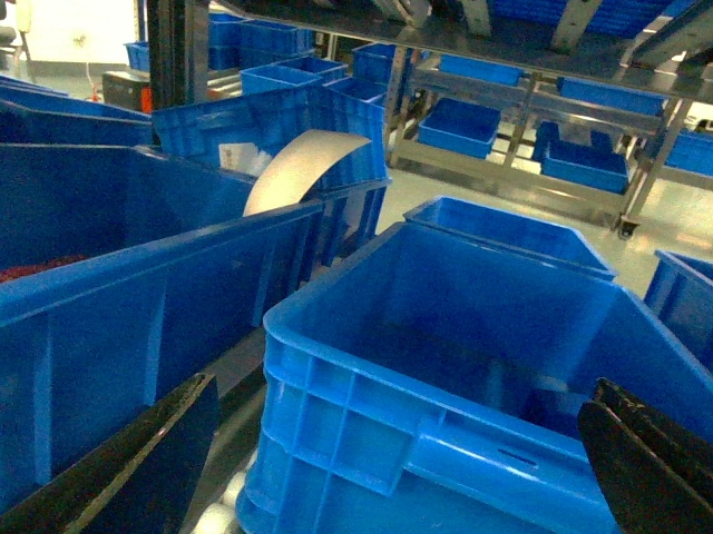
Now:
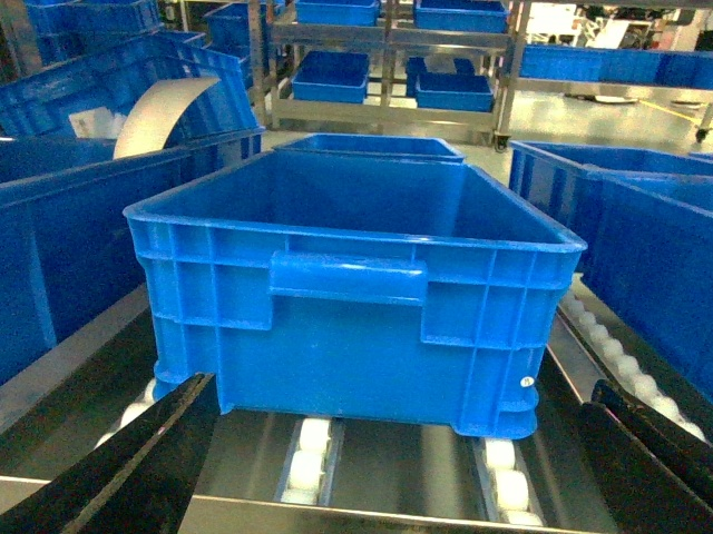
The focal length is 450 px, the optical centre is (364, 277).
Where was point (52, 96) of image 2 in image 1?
[210, 125]
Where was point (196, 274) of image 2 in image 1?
[324, 409]
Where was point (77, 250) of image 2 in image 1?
[198, 307]
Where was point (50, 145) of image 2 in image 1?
[197, 170]
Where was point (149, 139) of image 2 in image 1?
[287, 191]
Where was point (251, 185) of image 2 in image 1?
[379, 262]
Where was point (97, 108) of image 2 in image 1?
[246, 143]
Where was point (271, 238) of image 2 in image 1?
[422, 404]
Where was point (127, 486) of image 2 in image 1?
on the gripper
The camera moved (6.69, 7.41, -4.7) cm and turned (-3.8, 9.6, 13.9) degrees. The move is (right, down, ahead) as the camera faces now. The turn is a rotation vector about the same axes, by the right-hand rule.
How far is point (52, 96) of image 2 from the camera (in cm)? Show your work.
In image 1: (210, 125)
Lens distortion: small
With the camera's turn undone = (210, 125) rotated by (3.8, -9.6, -13.9) degrees = (75, 133)
Parallax in y = 133 - 96 = 37 px
Pixels from centre = 133 - 277 = -144 px
Depth = (focal length * move down - pixels from centre * move ahead) / parallax = (450 * 7.41 - (-144) * (-4.7)) / 37 = (3334.5 - 676.8) / 37 = 2657.7 / 37 = 71.8 cm
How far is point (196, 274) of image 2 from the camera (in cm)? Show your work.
In image 1: (324, 409)
Lens distortion: small
With the camera's turn undone = (324, 409) rotated by (3.8, -9.6, -13.9) degrees = (278, 395)
Parallax in y = 395 - 274 = 121 px
Pixels from centre = 395 - 277 = 118 px
Depth = (focal length * move down - pixels from centre * move ahead) / parallax = (450 * 7.41 - 118 * (-4.7)) / 121 = (3334.5 - (-554.6)) / 121 = 3889.1 / 121 = 32.1 cm
